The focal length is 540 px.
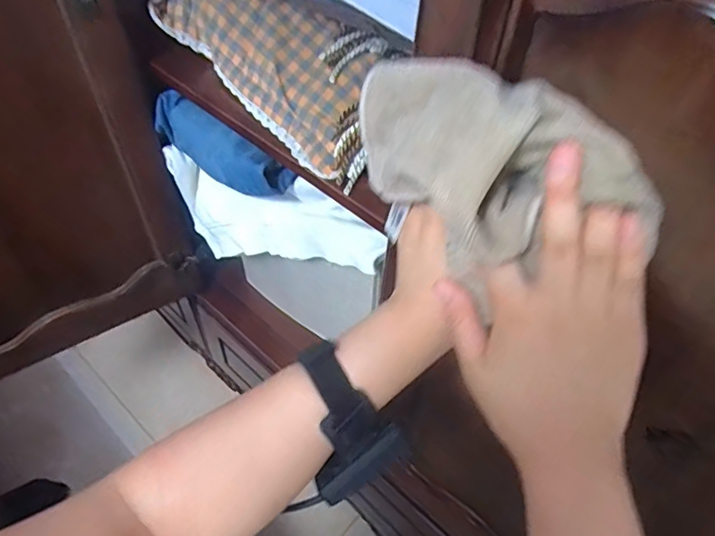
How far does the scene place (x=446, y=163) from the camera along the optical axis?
0.914 ft

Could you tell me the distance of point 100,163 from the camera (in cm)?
69.8

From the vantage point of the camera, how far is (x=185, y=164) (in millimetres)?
746

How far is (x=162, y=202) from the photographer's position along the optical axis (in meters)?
0.789

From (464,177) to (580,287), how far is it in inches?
3.41

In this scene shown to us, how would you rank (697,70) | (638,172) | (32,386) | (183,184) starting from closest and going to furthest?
(697,70) → (638,172) → (183,184) → (32,386)

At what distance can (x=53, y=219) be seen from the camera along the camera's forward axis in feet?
2.330

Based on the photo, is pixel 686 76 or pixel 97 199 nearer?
pixel 686 76

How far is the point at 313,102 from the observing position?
54.4 cm

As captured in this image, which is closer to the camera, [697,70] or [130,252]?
[697,70]

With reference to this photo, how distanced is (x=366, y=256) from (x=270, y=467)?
36.8 centimetres

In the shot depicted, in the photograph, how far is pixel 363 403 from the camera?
33.8 cm

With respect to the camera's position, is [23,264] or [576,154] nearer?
[576,154]

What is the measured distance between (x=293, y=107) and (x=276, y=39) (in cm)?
8.2

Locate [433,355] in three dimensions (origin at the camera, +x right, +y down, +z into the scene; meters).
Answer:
(0.051, 0.059, 0.361)

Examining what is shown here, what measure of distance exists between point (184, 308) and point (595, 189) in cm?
96.5

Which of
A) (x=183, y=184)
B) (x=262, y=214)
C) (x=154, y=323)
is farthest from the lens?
(x=154, y=323)

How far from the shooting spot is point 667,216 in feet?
0.887

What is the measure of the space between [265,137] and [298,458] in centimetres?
35.3

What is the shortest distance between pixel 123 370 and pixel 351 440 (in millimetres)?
1122

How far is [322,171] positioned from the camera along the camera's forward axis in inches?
20.81

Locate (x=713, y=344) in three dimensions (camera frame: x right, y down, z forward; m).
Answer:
(0.193, 0.042, 0.294)

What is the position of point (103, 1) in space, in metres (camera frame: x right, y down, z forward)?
(-0.266, -0.278, 0.567)
